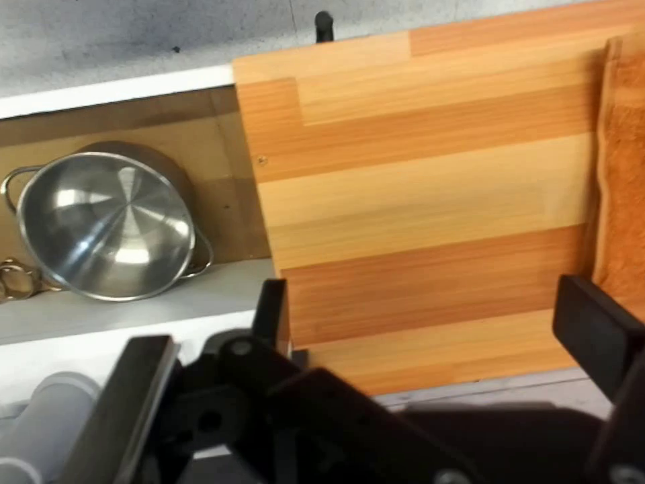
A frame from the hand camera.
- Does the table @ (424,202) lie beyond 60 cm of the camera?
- No.
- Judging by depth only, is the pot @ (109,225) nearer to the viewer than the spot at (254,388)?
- No.
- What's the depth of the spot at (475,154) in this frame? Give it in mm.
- 307 mm.
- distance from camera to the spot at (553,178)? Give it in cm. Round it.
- 31 cm.
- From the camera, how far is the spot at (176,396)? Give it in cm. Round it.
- 10 cm.
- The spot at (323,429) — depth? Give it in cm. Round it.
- 8 cm.
